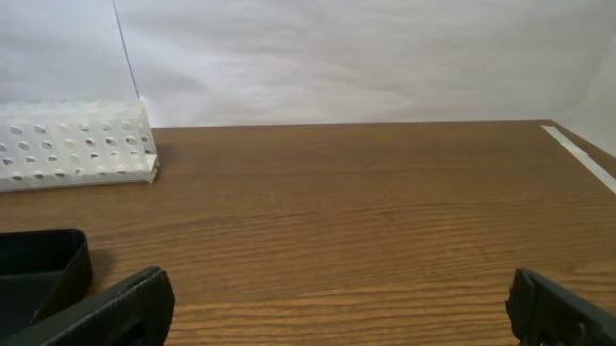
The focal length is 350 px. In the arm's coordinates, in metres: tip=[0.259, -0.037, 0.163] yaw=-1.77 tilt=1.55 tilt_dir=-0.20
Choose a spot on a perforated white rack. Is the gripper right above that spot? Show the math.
Perforated white rack: pixel (73, 147)
Spot straight below the gripper: below the image
Gap right in the image ≈ -0.317 m
Gap up in the image ≈ 0.298 m
Image right, in the arm's axes = (cos(yaw), sin(yaw)) = (cos(-1.77), sin(-1.77)) = (-0.198, -0.980)
Image up, in the arm's axes = (-sin(yaw), cos(yaw)) = (0.980, -0.198)
Move = gap right × image right + gap up × image up = -0.317 × (-0.198, -0.980) + 0.298 × (0.980, -0.198) = (0.355, 0.252) m
New position = tip + move = (0.259, -0.037) + (0.355, 0.252) = (0.614, 0.215) m
Distance to move = √(0.355² + 0.252²) = 0.435 m
Lined up (within 0.02 m)? 0.435 ≥ 0.02, so no
